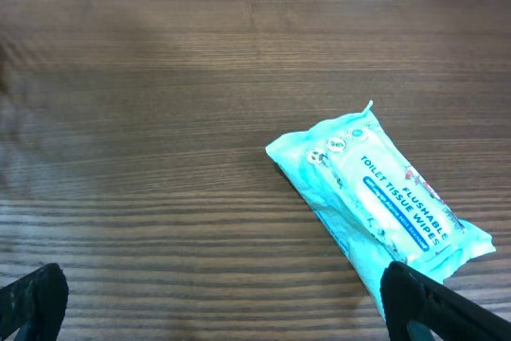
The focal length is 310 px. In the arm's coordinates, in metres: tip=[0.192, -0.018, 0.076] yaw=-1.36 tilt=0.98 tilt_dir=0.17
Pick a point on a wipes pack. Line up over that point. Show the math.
Wipes pack: at (380, 205)
Going straight down, the gripper lands at: (213, 310)
Offset right in the image ≈ 0.094 m
Offset up in the image ≈ 0.053 m
Image right, in the arm's axes = (cos(yaw), sin(yaw)) = (cos(-1.36), sin(-1.36)) = (0.209, -0.978)
Image up, in the arm's axes = (-sin(yaw), cos(yaw)) = (0.978, 0.209)
Move = offset right × image right + offset up × image up = 0.094 × (0.209, -0.978) + 0.053 × (0.978, 0.209) = (0.071, -0.081) m
Target = tip + move = (0.192, -0.018) + (0.071, -0.081) = (0.263, -0.099) m
Length of the move = √(0.071² + (-0.081)²) = 0.108 m
Lined up before the move (within 0.02 m)? 0.108 ≥ 0.02, so no
